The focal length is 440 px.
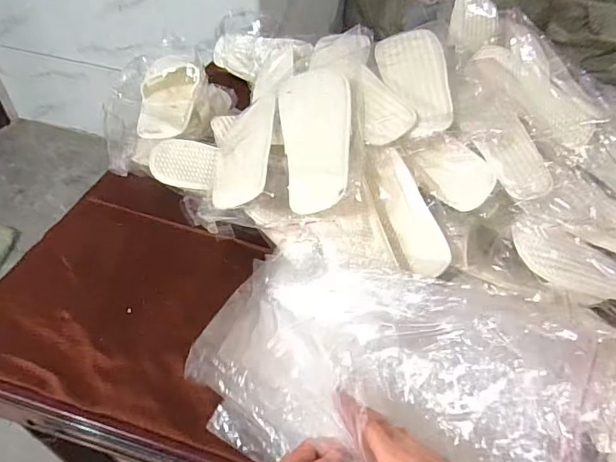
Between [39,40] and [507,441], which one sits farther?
[39,40]

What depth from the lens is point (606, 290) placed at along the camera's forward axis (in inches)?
24.31

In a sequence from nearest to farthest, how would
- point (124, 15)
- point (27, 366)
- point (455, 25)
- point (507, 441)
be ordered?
point (507, 441)
point (27, 366)
point (455, 25)
point (124, 15)

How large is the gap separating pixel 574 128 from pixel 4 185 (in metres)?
2.04

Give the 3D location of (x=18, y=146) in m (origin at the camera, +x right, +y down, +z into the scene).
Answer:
(-1.363, -0.399, 2.083)

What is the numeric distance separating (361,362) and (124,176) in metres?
0.52

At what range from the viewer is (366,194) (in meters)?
0.62

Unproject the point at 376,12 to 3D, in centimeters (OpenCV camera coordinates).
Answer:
(36.3, -115.7, 234.0)

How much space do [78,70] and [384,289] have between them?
1.89 meters

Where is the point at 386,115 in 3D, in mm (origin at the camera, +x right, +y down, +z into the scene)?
(114, -170, 648)

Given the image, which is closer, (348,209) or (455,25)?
(348,209)

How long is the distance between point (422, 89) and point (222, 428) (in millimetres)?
549

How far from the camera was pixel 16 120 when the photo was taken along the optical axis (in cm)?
230.6

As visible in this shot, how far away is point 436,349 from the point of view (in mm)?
507

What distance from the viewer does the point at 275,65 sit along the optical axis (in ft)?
2.91

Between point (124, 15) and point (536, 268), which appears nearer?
point (536, 268)

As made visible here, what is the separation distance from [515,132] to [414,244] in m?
0.23

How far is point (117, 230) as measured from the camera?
0.70 meters

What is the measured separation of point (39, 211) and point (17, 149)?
1.859ft

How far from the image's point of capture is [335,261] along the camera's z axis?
57.5 cm

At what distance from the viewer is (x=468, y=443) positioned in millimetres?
475

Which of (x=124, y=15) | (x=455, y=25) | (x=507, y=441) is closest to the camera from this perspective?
(x=507, y=441)

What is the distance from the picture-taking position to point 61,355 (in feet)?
1.81
